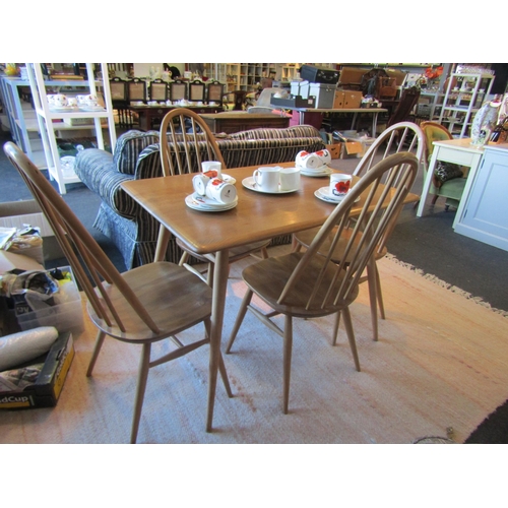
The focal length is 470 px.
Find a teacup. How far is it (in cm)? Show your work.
Position in the image: (220, 191)
Edges: (206, 184), (236, 197)
Size in pixels = √((236 - 206)² + (197 - 184)²) = 33 px
True size ≈ 9.3 cm
Distance from the camera = focal length · true size / size in pixels = 470 · 9.3 / 33 = 132.5 cm
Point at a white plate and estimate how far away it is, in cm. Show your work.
Position in the image: (256, 187)
Edges: (242, 182), (296, 191)
Size in pixels = √((296 - 242)² + (191 - 182)²) = 55 px
True size ≈ 18.4 cm
Distance from the camera = focal length · true size / size in pixels = 470 · 18.4 / 55 = 157.2 cm
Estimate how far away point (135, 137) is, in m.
2.01
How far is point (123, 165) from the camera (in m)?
2.06
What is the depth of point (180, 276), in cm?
151.4
